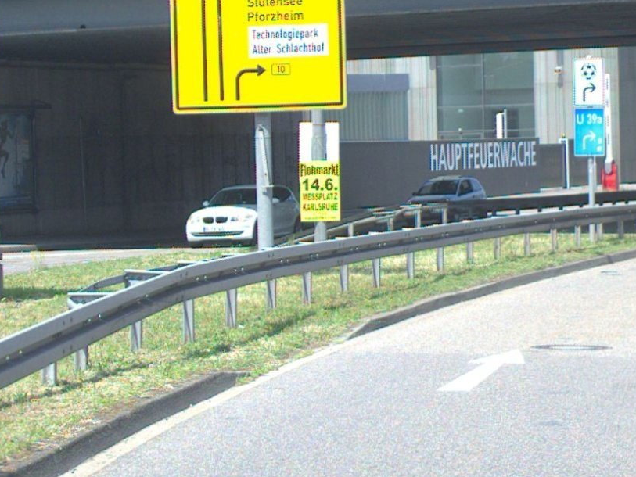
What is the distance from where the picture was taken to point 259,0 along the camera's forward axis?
37386mm

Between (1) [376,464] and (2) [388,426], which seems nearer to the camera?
(1) [376,464]

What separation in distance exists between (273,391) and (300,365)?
2.49m

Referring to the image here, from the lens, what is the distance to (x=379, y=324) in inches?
1071

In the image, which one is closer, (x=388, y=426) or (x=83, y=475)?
(x=83, y=475)

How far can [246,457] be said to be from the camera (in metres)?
15.3

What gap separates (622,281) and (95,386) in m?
20.4

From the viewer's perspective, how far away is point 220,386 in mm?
19051

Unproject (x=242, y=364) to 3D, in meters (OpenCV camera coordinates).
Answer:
(-0.59, 0.97, 20.91)

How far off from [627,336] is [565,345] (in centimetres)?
163

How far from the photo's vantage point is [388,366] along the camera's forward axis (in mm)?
22336

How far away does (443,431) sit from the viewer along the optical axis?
16.9 metres

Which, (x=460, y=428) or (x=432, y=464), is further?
(x=460, y=428)

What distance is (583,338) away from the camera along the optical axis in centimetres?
2656

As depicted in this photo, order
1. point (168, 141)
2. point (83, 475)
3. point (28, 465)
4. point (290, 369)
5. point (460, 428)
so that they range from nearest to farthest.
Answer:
point (28, 465) → point (83, 475) → point (460, 428) → point (290, 369) → point (168, 141)

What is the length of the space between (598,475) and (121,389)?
457cm

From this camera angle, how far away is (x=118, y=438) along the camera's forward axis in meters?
15.4

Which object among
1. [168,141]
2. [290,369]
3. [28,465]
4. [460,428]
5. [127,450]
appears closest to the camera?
[28,465]

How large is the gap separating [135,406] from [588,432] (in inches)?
113

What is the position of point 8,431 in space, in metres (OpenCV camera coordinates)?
(-1.72, 1.07, 14.91)

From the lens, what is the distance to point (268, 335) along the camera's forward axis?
976 inches

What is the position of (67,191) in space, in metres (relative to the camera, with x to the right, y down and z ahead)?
(-6.89, -1.27, 73.62)

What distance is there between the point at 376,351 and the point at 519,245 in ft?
57.6
